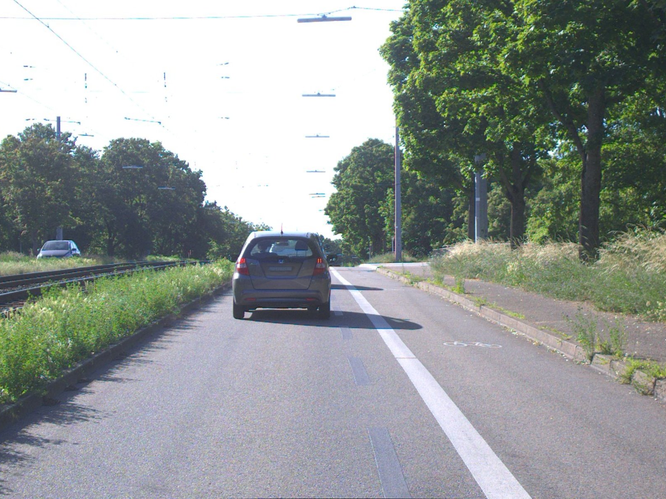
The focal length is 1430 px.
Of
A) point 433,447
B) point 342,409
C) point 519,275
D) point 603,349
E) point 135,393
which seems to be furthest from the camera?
point 519,275

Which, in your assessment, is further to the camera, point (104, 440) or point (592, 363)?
point (592, 363)

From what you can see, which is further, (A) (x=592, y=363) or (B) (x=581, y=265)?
(B) (x=581, y=265)

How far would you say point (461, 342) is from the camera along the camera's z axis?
19095 millimetres

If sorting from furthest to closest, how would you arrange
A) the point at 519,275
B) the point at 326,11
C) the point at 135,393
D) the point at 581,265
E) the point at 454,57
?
the point at 326,11 → the point at 519,275 → the point at 454,57 → the point at 581,265 → the point at 135,393

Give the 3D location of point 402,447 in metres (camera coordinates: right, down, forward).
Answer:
(0.48, 1.35, 9.81)

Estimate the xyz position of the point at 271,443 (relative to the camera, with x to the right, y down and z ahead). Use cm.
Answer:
(-43, 134, 992)

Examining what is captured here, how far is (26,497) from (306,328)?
13273 mm

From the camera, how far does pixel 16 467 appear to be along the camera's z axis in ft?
29.4

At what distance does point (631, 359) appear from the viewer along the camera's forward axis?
15486 mm

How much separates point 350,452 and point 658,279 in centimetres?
1447

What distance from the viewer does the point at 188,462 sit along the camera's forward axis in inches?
359

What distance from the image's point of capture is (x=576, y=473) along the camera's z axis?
8.96 meters

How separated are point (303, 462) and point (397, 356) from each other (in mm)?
7601

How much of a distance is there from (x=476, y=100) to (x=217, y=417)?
24951 millimetres

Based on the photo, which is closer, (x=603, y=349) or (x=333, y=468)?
(x=333, y=468)

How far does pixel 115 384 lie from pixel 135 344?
363 cm

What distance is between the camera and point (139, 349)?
17.6 m

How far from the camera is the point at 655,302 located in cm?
2153

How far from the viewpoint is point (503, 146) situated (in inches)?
1683

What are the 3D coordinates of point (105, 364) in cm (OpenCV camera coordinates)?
(-239, 120, 1497)

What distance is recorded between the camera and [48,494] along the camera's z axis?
26.4 feet

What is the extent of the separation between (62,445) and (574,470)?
3525 millimetres
